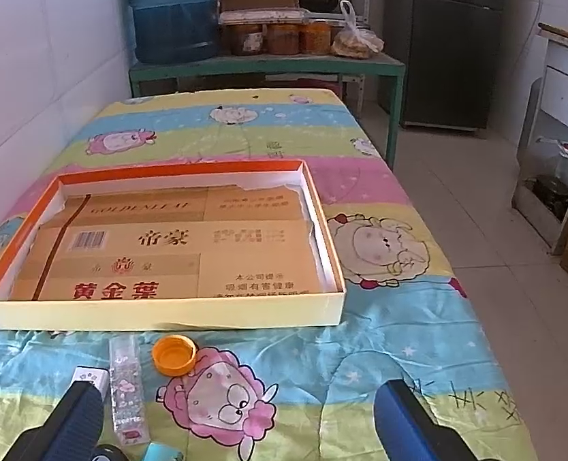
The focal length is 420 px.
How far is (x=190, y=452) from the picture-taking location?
8.75 inches

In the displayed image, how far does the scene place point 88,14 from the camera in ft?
2.46

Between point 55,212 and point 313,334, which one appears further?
point 55,212

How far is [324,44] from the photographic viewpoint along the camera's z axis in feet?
3.95

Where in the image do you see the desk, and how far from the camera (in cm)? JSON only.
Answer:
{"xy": [381, 342], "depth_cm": 30.3}

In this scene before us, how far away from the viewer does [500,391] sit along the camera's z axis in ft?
0.86

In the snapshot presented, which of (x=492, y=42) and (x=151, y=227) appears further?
(x=492, y=42)

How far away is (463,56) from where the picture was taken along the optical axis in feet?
6.57

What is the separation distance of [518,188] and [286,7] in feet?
3.68

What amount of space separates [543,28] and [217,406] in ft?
5.13

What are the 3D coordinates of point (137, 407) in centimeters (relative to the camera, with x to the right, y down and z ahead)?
(-8.8, 10.7, 22.7)

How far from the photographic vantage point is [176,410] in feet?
0.81

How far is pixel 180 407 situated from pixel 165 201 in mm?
267

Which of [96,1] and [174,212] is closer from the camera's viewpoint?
[174,212]

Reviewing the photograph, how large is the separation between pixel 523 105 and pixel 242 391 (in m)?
2.40

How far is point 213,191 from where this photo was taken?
1.566ft

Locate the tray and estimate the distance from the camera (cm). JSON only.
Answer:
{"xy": [163, 318], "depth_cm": 29.4}

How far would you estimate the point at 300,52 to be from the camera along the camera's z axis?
121.1cm

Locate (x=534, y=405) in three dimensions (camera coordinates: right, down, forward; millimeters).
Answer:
(612, 393, 805)
